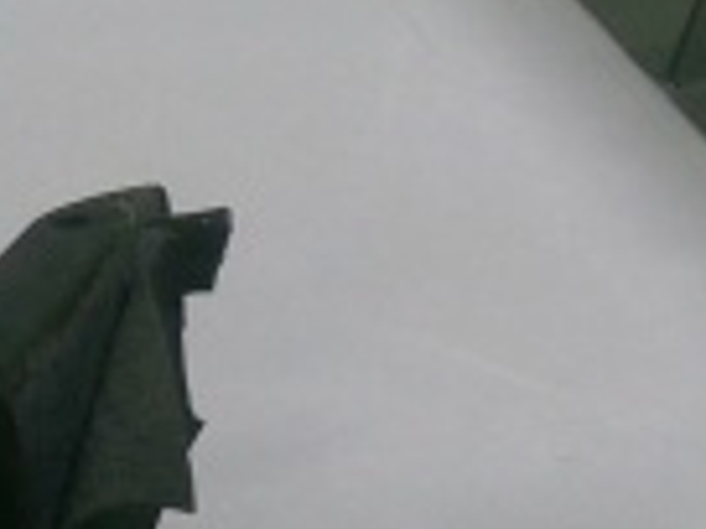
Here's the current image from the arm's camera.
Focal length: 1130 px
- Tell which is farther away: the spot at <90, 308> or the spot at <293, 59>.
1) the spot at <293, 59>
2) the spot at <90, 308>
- 1) the spot at <293, 59>
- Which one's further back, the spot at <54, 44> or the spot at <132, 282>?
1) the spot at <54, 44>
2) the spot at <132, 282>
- 1) the spot at <54, 44>
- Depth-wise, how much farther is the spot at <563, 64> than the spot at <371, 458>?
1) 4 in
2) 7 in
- 1) 4 in
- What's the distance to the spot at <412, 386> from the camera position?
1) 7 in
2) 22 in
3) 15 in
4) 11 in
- 1) 7 in
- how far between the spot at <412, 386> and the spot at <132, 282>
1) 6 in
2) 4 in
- 2) 4 in
